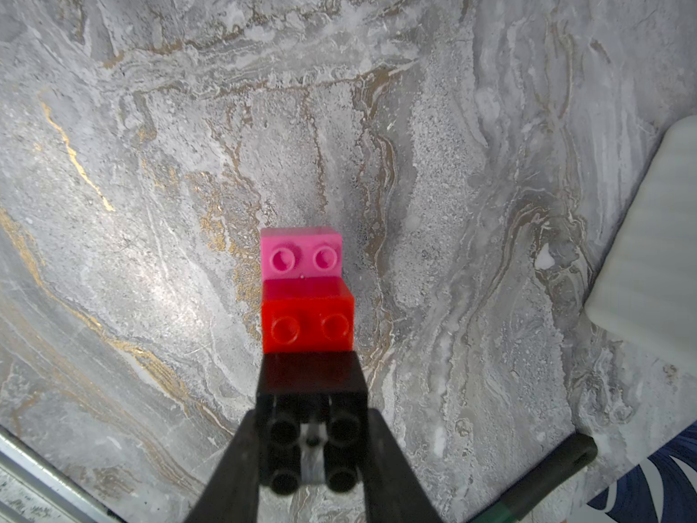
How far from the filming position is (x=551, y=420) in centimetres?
34.4

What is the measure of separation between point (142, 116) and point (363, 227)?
0.510 ft

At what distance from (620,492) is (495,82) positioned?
1.573 feet

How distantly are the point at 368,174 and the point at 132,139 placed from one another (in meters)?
0.151

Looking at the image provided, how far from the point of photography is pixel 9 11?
134 millimetres

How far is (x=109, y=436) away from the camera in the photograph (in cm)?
20.6

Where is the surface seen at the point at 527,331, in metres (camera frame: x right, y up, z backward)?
(0.164, -0.060, -0.303)

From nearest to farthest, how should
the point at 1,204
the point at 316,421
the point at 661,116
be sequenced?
the point at 316,421
the point at 1,204
the point at 661,116

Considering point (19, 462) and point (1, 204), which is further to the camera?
point (19, 462)

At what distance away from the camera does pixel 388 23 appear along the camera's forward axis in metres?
0.196

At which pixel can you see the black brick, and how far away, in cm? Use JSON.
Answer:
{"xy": [313, 440], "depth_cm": 8.6}

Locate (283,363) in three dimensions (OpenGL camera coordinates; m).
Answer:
(-0.021, -0.030, -0.093)

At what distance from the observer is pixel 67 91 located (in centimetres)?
15.0

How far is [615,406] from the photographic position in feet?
1.198

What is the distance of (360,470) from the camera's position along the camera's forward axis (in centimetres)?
8.9

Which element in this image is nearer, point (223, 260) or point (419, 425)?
point (223, 260)

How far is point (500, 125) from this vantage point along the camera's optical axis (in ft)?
0.785

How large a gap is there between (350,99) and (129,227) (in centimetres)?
16.2

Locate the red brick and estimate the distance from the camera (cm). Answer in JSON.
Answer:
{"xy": [308, 325], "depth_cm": 9.8}

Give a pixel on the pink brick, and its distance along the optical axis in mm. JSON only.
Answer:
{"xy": [301, 255], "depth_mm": 107}
